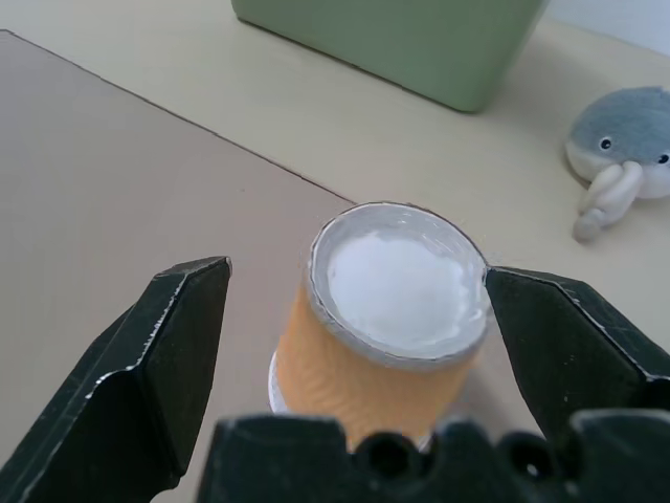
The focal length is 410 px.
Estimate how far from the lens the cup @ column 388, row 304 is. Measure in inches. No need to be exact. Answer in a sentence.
From the viewpoint of this photo, the cup @ column 388, row 304 is 4 in away.

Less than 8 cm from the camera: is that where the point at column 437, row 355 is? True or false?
False

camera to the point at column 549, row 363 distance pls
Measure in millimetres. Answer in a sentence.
The point at column 549, row 363 is at a depth of 77 mm.

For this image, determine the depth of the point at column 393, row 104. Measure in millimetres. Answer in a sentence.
The estimated depth of the point at column 393, row 104 from the camera is 356 mm.

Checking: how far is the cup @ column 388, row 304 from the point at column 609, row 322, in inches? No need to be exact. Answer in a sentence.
The distance of the cup @ column 388, row 304 from the point at column 609, row 322 is about 2 in.

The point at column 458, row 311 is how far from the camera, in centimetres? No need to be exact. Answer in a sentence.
From where the picture was taken, the point at column 458, row 311 is about 12 cm away.

